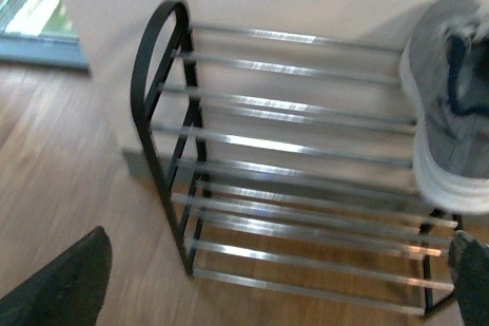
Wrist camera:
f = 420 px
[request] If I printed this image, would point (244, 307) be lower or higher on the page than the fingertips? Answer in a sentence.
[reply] Point (244, 307) is lower in the image.
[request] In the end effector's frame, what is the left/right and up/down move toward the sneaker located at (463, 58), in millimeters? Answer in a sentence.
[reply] The sideways and vertical offset from the gripper's axis to the sneaker located at (463, 58) is 180 mm to the right and 37 mm down.
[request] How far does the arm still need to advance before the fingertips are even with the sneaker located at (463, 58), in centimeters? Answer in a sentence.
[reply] The approach depth from the fingertips to the sneaker located at (463, 58) is about 26.4 cm.
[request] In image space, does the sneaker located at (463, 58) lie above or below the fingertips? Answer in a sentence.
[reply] In the picture, the sneaker located at (463, 58) is above the fingertips.
